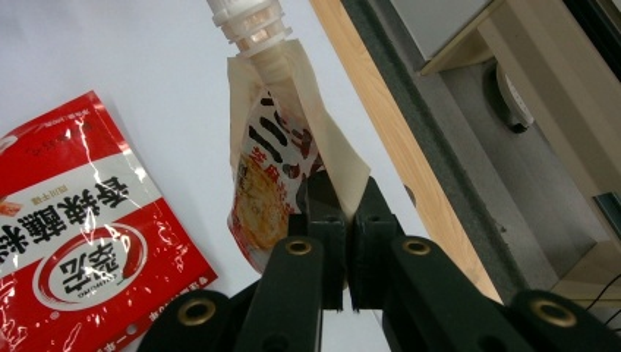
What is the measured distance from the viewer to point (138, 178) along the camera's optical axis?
1.027 ft

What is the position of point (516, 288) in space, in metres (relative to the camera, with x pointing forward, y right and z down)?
(1.308, 0.856, 0.466)

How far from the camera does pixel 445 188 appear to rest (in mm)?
1353

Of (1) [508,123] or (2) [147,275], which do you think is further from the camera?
(1) [508,123]

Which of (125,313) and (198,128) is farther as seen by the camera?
(198,128)

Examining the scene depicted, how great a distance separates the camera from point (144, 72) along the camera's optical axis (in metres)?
0.36

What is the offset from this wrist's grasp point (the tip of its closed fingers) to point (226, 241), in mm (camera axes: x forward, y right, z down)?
(217, -95, 61)

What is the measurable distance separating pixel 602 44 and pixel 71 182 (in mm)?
1407

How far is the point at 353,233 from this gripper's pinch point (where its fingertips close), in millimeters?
31

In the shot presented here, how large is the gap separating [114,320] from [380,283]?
27.4 cm

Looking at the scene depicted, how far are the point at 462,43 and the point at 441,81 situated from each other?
23.6 cm

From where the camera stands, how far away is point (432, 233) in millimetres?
465

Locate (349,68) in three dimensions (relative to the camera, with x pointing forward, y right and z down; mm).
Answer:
(519, 64, -175)

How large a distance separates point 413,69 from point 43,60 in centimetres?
150.9

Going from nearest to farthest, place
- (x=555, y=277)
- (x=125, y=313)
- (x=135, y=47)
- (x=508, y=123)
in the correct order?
(x=125, y=313) < (x=135, y=47) < (x=555, y=277) < (x=508, y=123)

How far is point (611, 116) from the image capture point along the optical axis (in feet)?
3.38

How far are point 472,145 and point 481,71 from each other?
1.789 feet

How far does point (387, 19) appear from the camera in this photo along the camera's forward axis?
1.58 meters

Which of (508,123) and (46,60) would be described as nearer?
(46,60)

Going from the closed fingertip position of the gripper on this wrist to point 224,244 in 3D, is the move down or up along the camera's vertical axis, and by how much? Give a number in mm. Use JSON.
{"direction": "down", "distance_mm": 64}

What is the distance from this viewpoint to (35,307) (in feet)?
0.82

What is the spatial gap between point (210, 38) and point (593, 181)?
135.0cm

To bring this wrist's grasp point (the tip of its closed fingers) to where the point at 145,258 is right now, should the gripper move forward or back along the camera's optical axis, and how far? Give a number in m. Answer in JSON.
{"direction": "forward", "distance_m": 0.179}

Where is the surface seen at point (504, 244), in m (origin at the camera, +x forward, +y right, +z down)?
(1.369, 0.843, 0.297)

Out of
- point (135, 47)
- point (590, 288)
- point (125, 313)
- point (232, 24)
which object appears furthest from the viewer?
point (590, 288)

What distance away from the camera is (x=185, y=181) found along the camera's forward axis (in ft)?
1.10

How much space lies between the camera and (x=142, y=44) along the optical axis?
37.3cm
